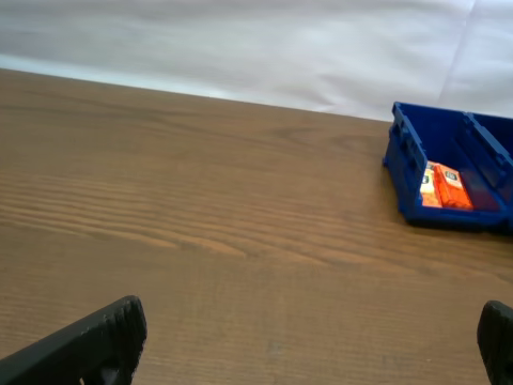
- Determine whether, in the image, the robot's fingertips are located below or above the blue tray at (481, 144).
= below
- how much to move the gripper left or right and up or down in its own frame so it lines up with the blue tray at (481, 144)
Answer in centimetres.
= 18.4 right and 5.4 down
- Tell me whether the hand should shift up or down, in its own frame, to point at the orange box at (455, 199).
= down
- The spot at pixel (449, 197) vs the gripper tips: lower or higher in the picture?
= higher
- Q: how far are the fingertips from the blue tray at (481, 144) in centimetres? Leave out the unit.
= 37.7
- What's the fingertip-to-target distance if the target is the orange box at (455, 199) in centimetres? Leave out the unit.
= 33.8
